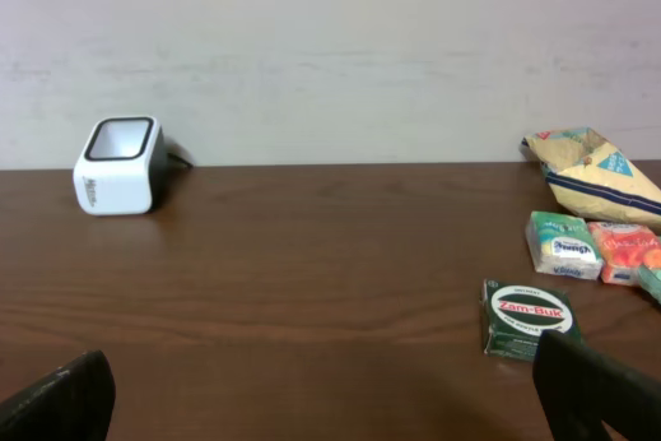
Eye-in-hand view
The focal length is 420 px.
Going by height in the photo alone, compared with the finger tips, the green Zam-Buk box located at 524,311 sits higher.
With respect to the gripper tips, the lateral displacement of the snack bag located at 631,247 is 28.9 centimetres right.
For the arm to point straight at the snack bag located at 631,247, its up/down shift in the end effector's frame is 10.0 centimetres down.
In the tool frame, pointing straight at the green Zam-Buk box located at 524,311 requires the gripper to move down.
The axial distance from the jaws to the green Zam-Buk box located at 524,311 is 18.4 centimetres.
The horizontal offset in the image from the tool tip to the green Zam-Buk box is 15.8 centimetres right.
